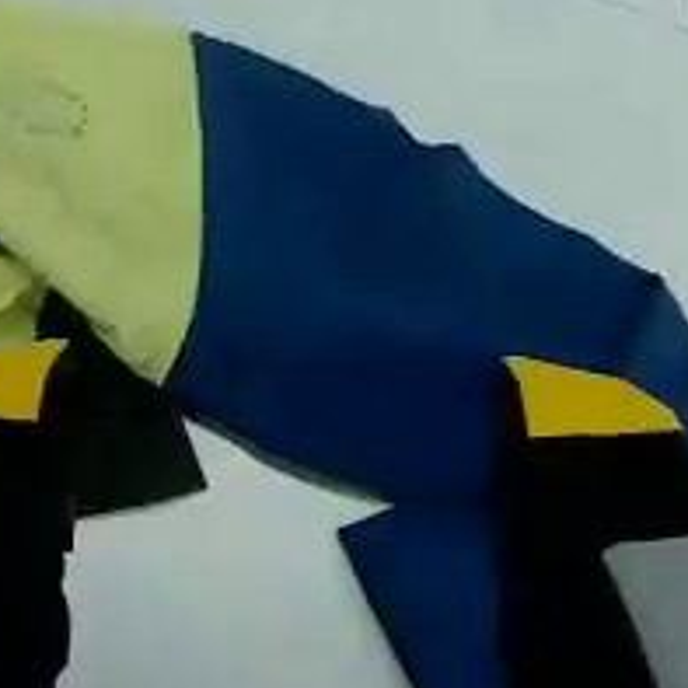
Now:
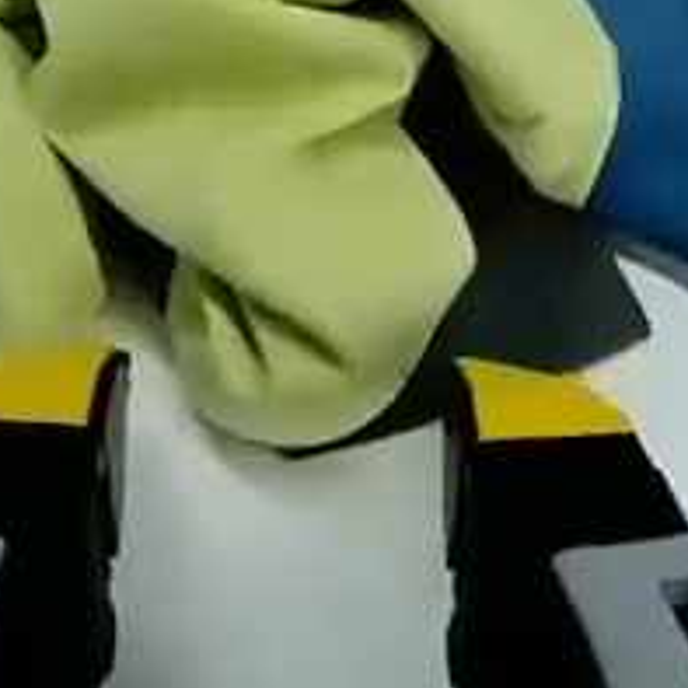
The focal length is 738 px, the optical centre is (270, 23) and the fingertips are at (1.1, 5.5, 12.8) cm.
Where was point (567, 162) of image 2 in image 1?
[146, 354]
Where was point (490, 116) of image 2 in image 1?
[88, 318]
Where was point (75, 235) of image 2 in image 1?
out of view
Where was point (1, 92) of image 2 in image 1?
out of view
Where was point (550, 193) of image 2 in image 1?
[138, 372]
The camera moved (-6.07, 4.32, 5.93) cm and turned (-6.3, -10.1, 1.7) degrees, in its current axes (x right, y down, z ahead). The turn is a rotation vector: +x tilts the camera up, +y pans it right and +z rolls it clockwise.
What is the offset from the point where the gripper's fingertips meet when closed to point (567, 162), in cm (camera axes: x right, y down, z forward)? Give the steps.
In image 1: (146, 354)
Lens distortion: too large to triangulate
Depth by eye ≈ 14.6 cm
Right of the camera ≈ 6.3 cm
Down from the camera ≈ 2.9 cm
Offset = (right, down, depth) − fingertips = (6.3, 2.9, 14.6) − (1.1, 5.5, 12.8) = (5.2, -2.6, 1.8) cm
Would closing now pinch that exact spot? no
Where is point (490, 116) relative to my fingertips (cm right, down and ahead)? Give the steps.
In image 1: (88, 318)
Lens distortion: too large to triangulate
Depth by eye ≈ 14.4 cm
Right of the camera ≈ 4.5 cm
Down from the camera ≈ 1.9 cm
Offset = (right, down, depth) − fingertips = (4.5, 1.9, 14.4) − (1.1, 5.5, 12.8) = (3.4, -3.6, 1.6) cm
Would closing now pinch that exact spot? no
